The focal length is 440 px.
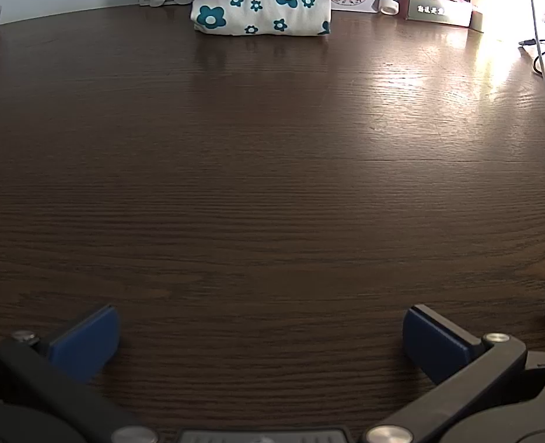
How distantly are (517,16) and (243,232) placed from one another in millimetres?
589

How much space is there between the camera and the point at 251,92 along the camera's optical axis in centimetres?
31.5

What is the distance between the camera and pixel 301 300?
0.552ft

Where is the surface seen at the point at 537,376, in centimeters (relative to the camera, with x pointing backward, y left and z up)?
(-8.0, -5.9, -3.5)

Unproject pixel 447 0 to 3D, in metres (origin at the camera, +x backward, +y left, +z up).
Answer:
(-0.518, -0.248, 0.308)

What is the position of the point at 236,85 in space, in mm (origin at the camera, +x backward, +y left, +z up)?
(-328, 28, 106)

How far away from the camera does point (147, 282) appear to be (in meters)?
0.172

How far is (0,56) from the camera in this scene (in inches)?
16.69

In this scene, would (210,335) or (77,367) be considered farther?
(210,335)

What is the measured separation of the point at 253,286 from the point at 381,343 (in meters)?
0.055

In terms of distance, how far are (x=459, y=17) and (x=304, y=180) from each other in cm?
46.9

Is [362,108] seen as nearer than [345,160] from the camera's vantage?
No

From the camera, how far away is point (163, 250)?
187 millimetres

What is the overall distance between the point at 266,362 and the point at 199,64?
0.296 m

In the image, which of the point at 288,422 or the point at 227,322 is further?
the point at 227,322

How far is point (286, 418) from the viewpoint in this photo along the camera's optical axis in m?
0.130

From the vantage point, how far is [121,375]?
0.454 ft

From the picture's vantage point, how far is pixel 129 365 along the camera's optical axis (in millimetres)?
142

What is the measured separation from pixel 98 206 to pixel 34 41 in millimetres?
400

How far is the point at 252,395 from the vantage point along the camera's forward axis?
0.136 metres

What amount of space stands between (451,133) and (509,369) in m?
0.232

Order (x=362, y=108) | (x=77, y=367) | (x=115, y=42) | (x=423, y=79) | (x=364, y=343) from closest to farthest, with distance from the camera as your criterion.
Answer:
(x=77, y=367) < (x=364, y=343) < (x=362, y=108) < (x=423, y=79) < (x=115, y=42)

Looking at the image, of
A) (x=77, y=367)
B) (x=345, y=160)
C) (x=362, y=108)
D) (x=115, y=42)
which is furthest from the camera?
(x=115, y=42)
